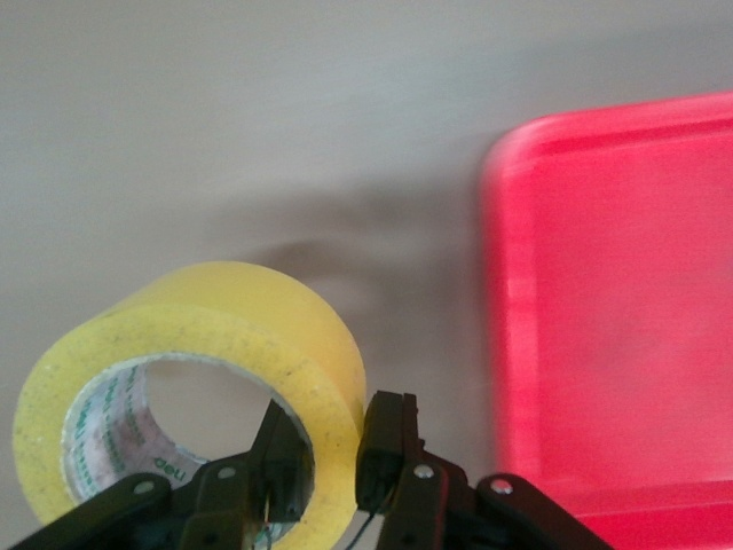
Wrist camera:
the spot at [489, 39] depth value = 26.5 cm
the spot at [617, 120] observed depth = 25.7 cm
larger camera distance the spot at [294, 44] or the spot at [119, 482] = the spot at [294, 44]
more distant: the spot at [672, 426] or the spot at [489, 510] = the spot at [672, 426]
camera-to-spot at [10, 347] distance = 32.1 cm
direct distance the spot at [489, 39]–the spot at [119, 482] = 28.3 cm
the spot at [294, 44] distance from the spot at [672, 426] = 37.8 cm
